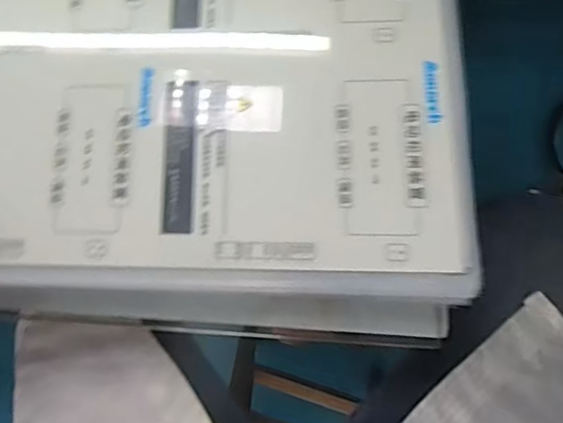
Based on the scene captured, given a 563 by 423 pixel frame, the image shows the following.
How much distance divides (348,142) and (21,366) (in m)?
0.369

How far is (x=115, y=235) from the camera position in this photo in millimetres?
336

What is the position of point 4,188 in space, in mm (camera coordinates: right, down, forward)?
(-178, -15, 339)

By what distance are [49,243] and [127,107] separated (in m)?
0.097

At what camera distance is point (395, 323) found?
386 millimetres

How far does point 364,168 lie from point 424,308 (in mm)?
109

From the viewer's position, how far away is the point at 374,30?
33.7cm

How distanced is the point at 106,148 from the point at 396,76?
0.190 metres

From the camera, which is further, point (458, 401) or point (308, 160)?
point (458, 401)

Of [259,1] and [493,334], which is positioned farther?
[493,334]

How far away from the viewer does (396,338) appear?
392mm

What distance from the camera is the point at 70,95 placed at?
1.129ft

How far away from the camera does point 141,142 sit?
0.339 metres

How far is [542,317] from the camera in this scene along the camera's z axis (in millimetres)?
502

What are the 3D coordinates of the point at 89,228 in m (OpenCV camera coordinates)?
(-0.120, 0.009, 0.336)

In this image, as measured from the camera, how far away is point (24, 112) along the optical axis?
1.117 feet

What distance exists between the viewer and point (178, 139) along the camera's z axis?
337mm

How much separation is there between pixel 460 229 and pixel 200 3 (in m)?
0.217

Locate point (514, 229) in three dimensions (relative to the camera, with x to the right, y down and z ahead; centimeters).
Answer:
(23.4, 1.3, 58.0)
